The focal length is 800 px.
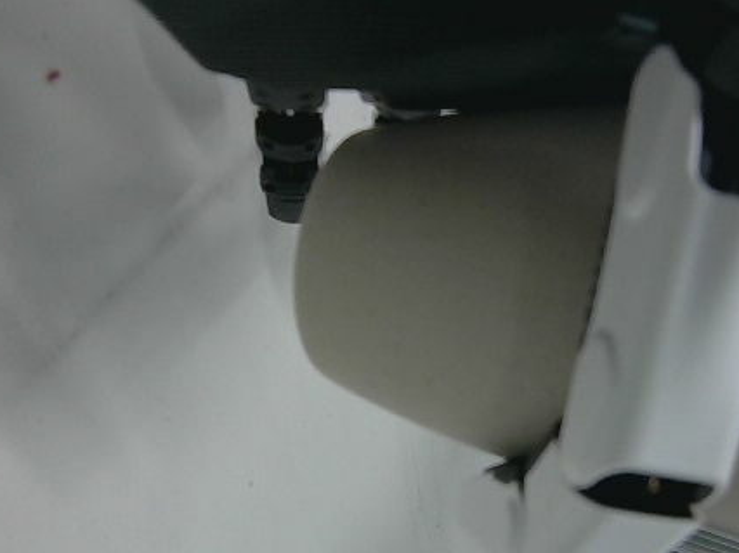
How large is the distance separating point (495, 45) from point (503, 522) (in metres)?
0.062

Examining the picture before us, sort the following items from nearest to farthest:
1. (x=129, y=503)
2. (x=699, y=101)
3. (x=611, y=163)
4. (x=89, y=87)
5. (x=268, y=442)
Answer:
1. (x=699, y=101)
2. (x=611, y=163)
3. (x=89, y=87)
4. (x=129, y=503)
5. (x=268, y=442)

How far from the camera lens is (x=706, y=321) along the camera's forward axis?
7.3cm

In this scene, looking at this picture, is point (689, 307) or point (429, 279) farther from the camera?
point (429, 279)

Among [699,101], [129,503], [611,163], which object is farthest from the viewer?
[129,503]

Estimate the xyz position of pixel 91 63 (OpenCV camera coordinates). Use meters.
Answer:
(-0.067, -0.052, 0.202)

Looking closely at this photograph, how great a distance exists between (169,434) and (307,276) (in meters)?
0.152

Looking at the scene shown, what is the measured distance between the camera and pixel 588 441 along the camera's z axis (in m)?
0.081

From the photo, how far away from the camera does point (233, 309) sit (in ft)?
0.908

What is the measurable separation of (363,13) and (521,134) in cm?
3.4

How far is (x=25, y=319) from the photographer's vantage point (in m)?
0.200

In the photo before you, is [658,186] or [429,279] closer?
[658,186]

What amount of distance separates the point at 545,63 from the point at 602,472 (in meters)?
0.047

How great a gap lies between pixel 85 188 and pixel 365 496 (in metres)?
0.263

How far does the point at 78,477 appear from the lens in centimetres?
22.8

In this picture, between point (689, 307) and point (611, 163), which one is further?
point (611, 163)

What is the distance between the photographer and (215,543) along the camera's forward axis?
0.299 metres

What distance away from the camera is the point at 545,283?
0.347ft

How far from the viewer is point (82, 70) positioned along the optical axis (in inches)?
7.89

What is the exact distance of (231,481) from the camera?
299 millimetres

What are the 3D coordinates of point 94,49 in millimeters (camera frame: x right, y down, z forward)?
(-66, -55, 202)

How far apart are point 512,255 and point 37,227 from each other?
0.439 ft

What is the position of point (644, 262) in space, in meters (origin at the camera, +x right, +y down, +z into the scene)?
(0.026, -0.001, 0.076)
